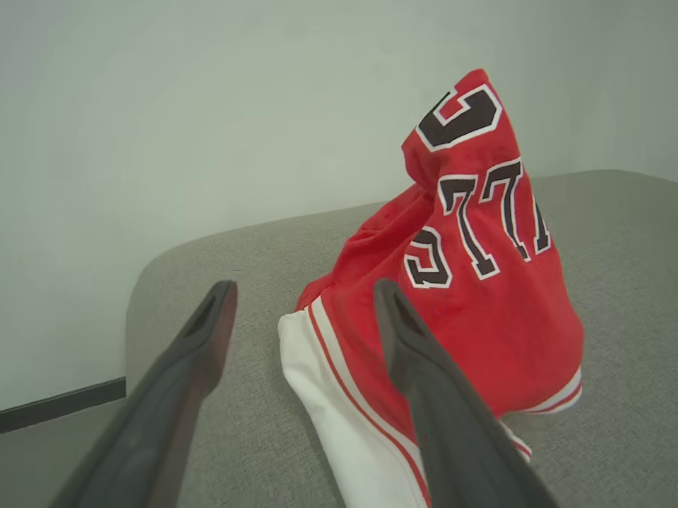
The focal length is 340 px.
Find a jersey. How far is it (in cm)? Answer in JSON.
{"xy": [458, 240], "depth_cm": 16.7}
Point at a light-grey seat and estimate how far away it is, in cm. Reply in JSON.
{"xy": [659, 443], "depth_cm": 20.5}
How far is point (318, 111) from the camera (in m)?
0.475
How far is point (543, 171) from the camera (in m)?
0.668
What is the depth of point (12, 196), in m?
0.401
